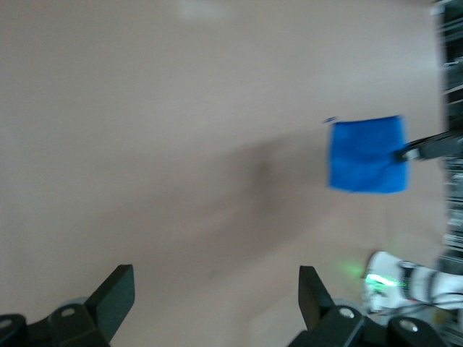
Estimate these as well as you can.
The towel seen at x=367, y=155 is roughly 120 millimeters across.
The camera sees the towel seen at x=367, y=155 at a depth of 537 millimeters.
